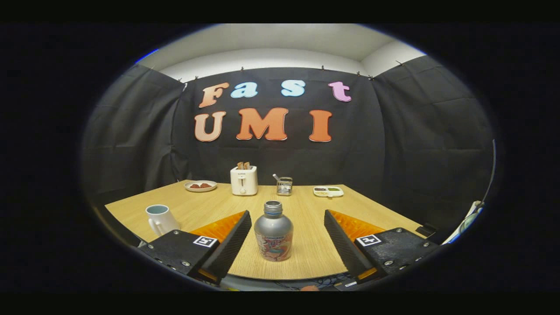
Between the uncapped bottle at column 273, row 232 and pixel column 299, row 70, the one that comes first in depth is the uncapped bottle at column 273, row 232.
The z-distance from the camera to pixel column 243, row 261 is 226 millimeters.
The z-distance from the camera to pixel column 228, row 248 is 76 millimeters.
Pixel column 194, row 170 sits 1043 millimeters from the camera.
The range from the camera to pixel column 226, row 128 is 1005 millimeters.
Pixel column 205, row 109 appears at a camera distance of 1009 millimeters.
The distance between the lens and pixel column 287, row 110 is 970 millimeters.
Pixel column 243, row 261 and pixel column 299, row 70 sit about 1368 millimeters from each other.
